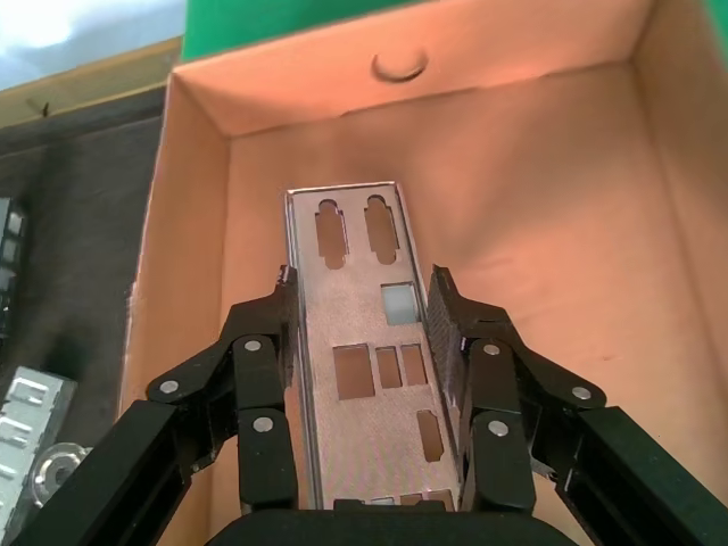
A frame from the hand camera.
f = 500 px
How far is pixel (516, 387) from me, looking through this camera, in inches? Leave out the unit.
4
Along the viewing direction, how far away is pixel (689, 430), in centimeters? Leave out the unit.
19
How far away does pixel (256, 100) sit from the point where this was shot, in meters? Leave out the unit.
0.24
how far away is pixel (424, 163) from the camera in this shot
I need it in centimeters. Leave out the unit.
24
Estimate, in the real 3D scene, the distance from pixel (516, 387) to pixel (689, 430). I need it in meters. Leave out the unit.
0.12
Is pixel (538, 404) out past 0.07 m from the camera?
yep
